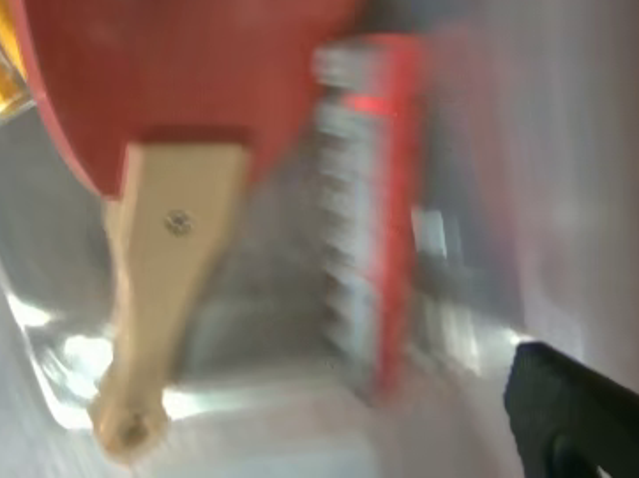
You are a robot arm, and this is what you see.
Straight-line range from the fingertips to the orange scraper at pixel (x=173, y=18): 94 millimeters.
